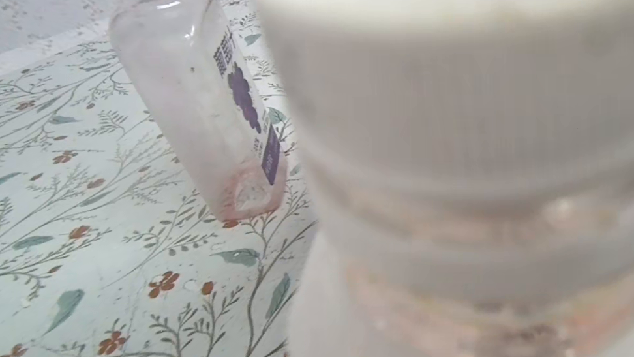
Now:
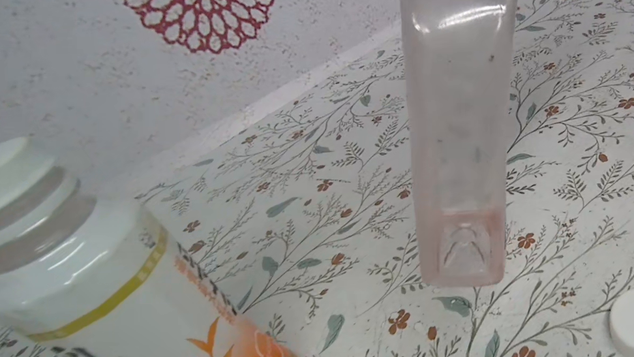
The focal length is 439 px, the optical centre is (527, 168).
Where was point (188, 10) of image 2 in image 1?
out of view
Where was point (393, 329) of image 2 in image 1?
[155, 292]
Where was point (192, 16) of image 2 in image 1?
out of view
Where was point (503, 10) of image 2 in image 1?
moved
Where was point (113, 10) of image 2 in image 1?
out of view
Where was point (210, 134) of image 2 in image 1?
out of view
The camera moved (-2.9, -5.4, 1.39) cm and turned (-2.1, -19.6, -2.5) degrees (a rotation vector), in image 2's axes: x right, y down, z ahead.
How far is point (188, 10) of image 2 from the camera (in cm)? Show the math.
In image 1: out of view, so can't triangulate
Depth by eye ≈ 54.4 cm
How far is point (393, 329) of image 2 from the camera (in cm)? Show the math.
In image 1: (155, 292)
Lens distortion: small, but non-square pixels can throw off triangulation
Depth by eye ≈ 30.3 cm
